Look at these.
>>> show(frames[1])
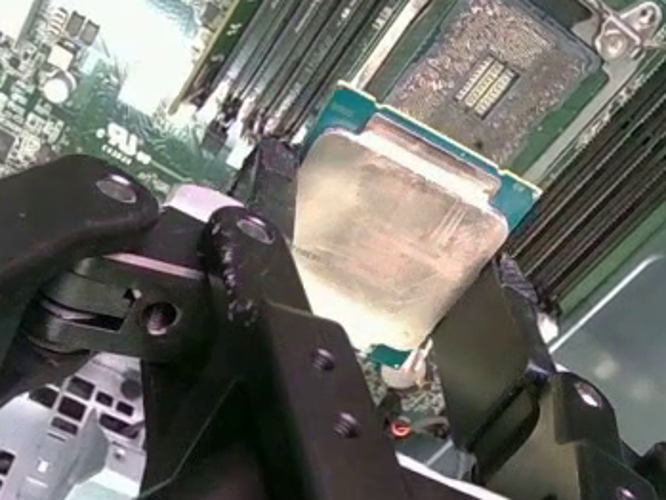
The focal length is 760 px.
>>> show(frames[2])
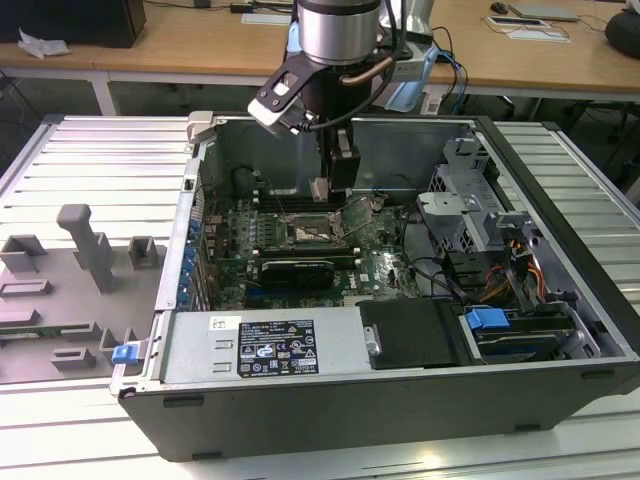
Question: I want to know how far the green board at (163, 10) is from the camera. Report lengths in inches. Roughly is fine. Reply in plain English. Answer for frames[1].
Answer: Looking through the camera, the green board at (163, 10) is about 10 in away.

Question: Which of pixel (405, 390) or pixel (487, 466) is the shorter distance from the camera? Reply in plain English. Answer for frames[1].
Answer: In the depth comparison of pixel (405, 390) and pixel (487, 466), the closer one is pixel (487, 466).

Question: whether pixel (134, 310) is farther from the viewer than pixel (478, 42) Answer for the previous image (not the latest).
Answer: No.

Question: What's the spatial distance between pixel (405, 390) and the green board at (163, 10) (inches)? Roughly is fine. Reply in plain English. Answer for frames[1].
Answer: In the real scene, pixel (405, 390) and the green board at (163, 10) are separated by 7 in, point to point.

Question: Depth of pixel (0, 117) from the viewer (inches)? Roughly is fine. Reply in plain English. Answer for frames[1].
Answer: Relative to the camera, pixel (0, 117) sits at a depth of 10 in.

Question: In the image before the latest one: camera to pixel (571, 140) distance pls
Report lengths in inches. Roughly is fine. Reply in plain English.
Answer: The picture puts pixel (571, 140) at a depth of 10 in.

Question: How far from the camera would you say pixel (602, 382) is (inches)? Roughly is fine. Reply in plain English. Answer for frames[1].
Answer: The distance from the camera to pixel (602, 382) comes out to 11 in.

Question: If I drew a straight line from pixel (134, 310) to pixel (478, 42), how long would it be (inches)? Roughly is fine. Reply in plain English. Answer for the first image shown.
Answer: The vector from pixel (134, 310) to pixel (478, 42) has a length of 7 in.

